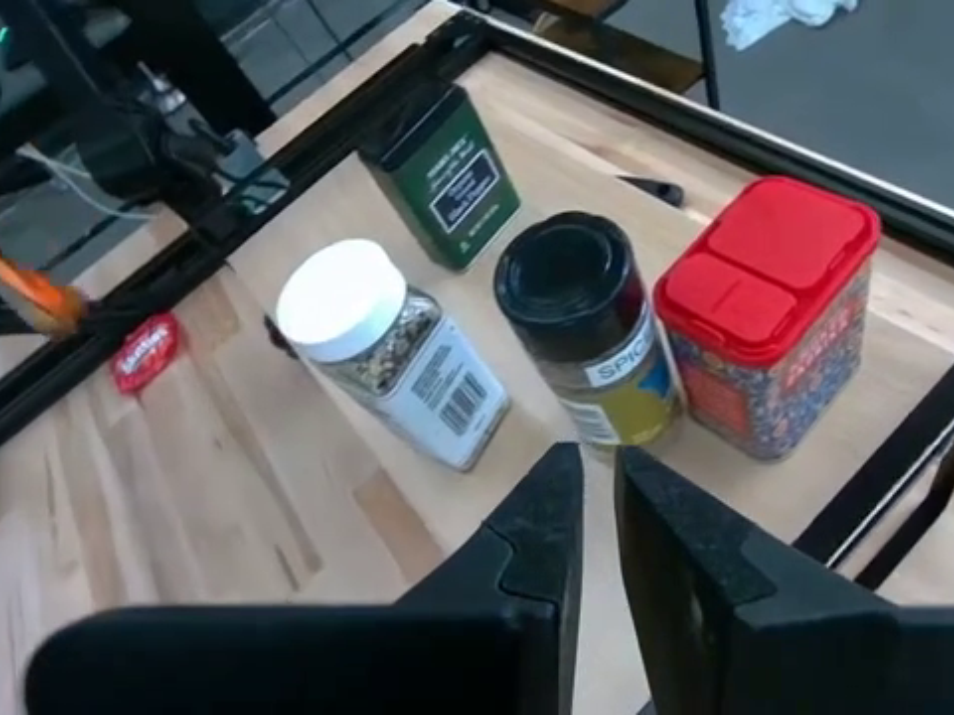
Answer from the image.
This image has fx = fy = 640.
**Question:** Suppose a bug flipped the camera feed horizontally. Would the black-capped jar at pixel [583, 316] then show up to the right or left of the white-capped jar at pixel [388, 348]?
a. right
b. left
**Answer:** b.

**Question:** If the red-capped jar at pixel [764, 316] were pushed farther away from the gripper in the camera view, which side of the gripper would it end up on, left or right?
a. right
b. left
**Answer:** a.

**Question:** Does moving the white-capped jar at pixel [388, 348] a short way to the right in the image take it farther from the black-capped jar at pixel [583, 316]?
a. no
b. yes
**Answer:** a.

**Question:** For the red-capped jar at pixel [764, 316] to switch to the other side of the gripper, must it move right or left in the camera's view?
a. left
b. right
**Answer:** a.

